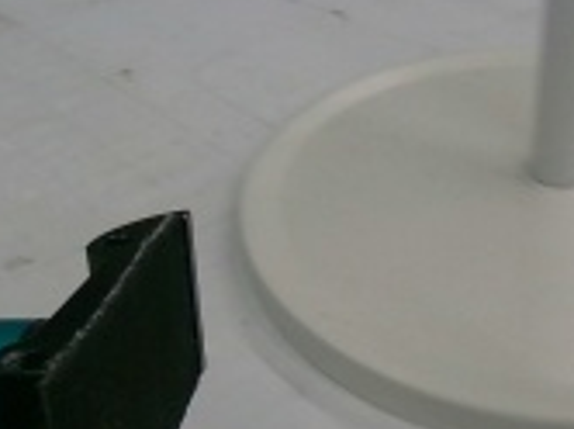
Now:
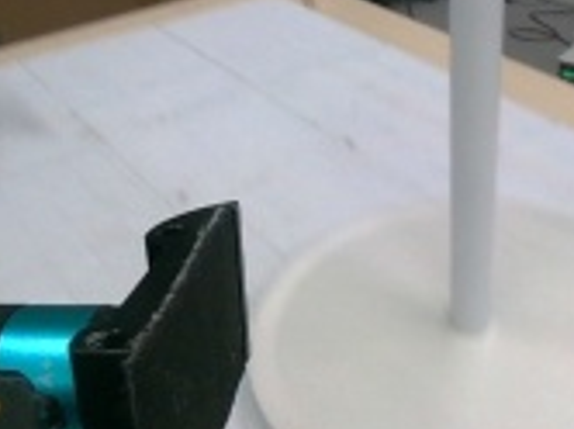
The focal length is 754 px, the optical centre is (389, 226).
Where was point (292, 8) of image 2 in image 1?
out of view
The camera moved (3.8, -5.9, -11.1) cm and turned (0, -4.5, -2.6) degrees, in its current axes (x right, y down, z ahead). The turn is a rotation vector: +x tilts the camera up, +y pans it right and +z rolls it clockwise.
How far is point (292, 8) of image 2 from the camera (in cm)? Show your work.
Match in image 1: out of view, so can't triangulate
Estimated depth ≈ 75.6 cm
